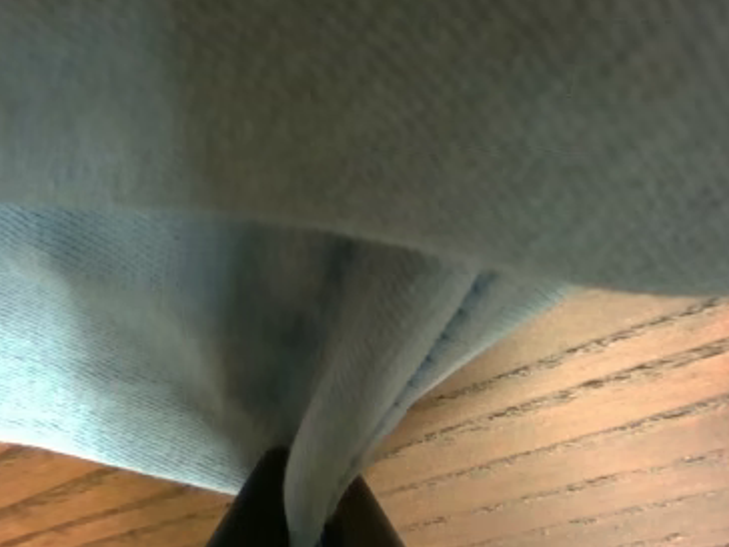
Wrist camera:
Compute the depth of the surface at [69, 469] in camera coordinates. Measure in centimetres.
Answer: about 10.1 cm
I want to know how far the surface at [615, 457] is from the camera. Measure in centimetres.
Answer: about 9.1 cm
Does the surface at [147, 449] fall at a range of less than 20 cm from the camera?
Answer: yes
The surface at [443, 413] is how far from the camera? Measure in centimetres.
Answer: about 8.8 cm
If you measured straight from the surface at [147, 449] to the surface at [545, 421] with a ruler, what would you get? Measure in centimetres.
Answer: about 5.5 cm
